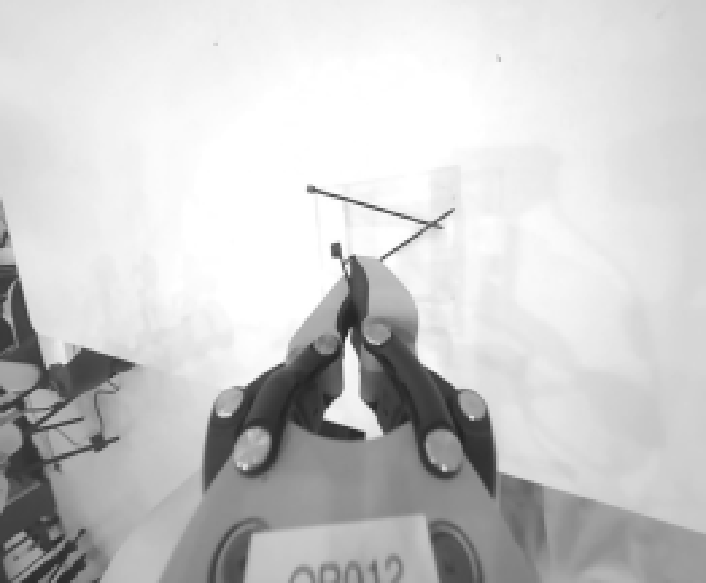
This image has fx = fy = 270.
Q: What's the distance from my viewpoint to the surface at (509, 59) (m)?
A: From the lens, the surface at (509, 59) is about 0.152 m away.
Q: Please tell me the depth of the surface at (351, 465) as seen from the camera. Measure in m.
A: The estimated depth of the surface at (351, 465) from the camera is 0.066 m.
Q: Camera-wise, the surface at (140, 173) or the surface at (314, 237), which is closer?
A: When the surface at (140, 173) and the surface at (314, 237) are compared by distance to the camera, the closer is the surface at (314, 237).
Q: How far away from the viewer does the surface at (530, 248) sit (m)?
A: The range from the camera to the surface at (530, 248) is 0.162 m.
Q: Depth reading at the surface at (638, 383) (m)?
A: The surface at (638, 383) appears at a camera distance of 0.151 m.
